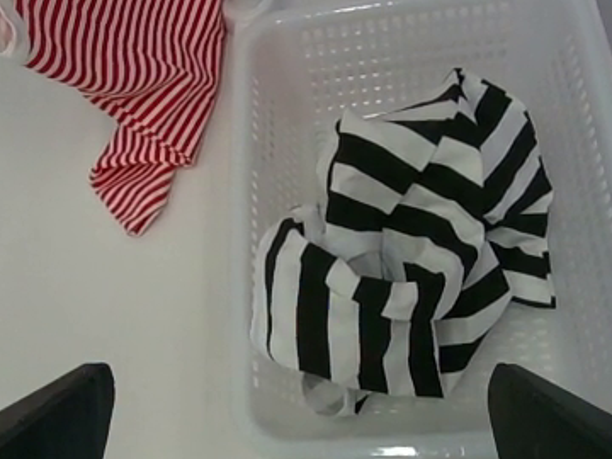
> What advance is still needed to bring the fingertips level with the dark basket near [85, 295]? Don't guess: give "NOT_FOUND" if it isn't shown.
NOT_FOUND
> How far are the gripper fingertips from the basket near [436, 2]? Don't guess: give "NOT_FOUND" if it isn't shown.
The gap from the gripper tips to the basket near [436, 2] is around 44.0 cm.
